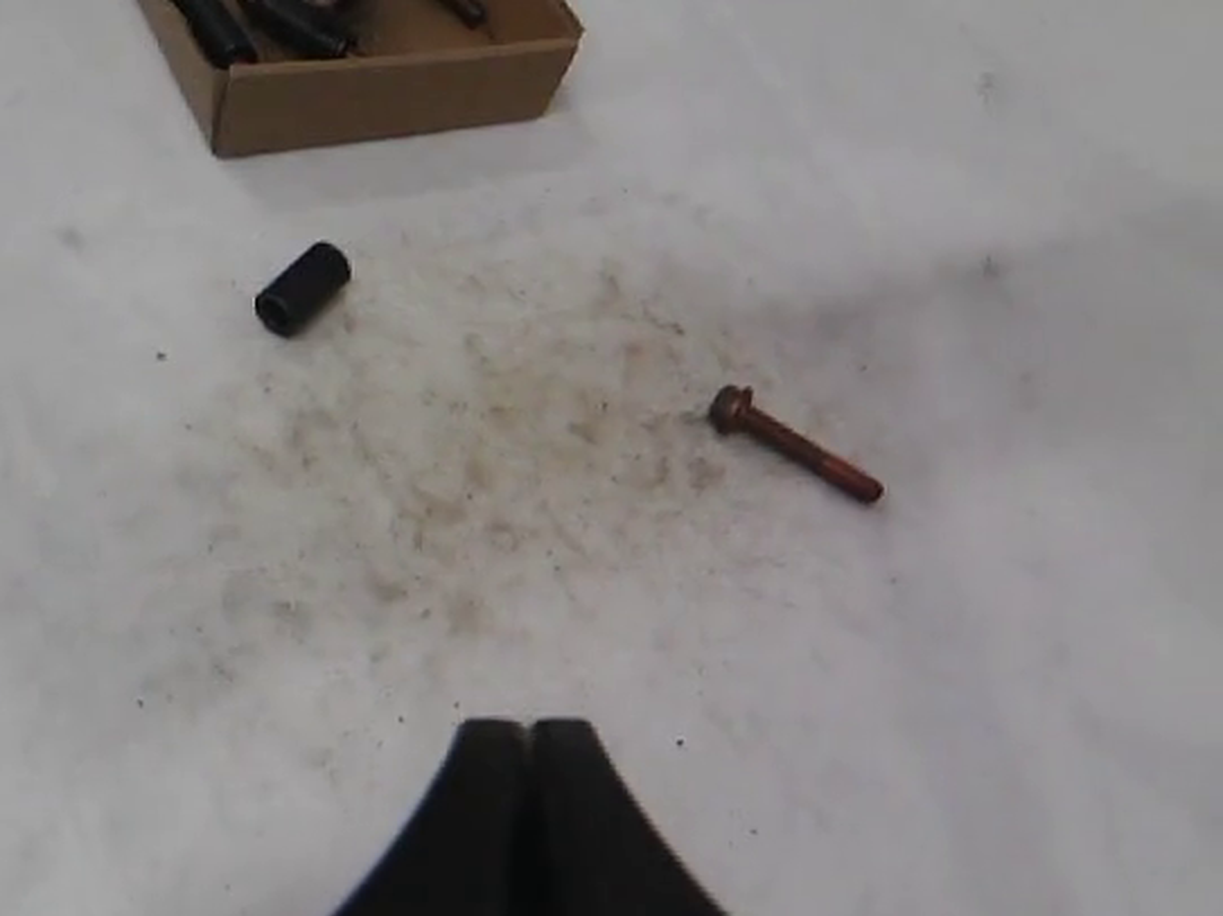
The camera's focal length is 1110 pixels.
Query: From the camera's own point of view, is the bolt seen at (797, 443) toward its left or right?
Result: right
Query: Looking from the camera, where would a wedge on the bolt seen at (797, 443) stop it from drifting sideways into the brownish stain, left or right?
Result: left
